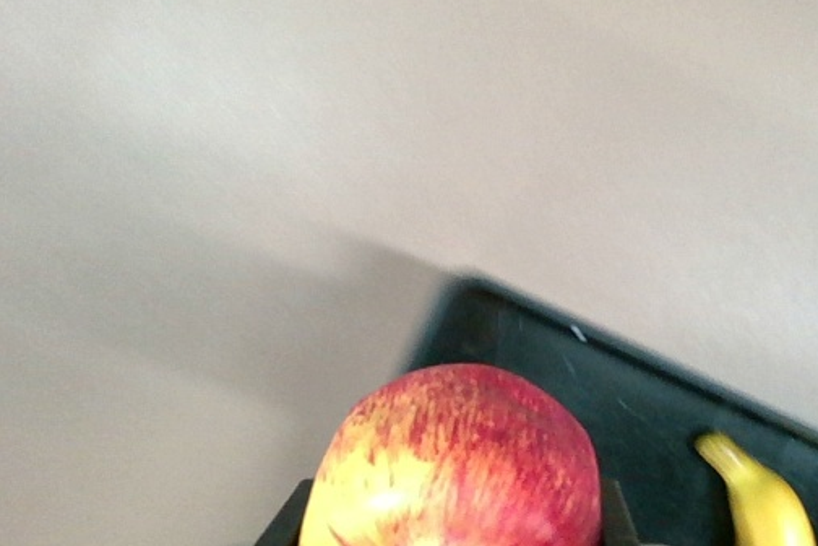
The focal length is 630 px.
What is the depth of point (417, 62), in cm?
33.3
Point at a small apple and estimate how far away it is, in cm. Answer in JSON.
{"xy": [453, 524], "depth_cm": 11.4}
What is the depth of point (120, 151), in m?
0.330
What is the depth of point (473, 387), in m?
0.139
